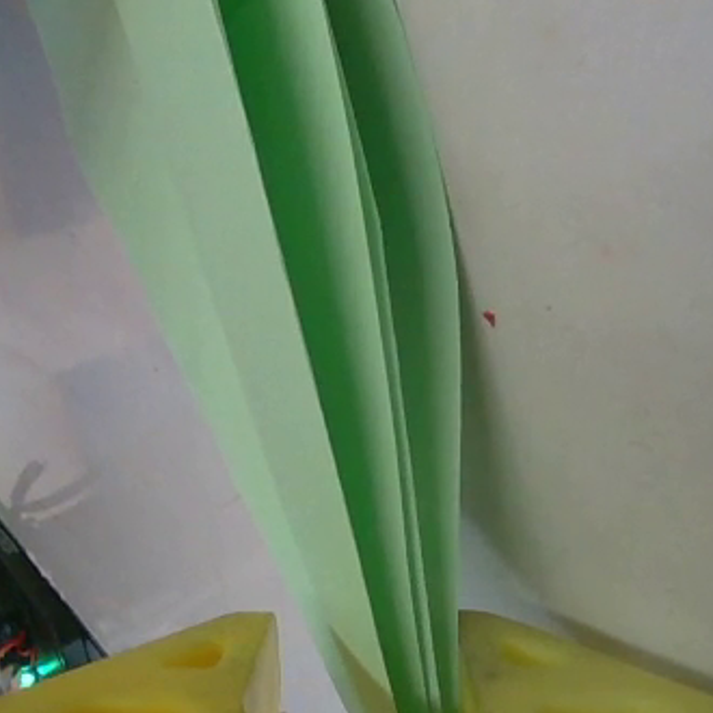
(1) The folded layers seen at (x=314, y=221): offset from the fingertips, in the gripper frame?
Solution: 5 millimetres to the left; 46 millimetres up; 11 millimetres forward
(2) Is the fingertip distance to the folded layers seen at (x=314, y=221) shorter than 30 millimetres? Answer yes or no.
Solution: no
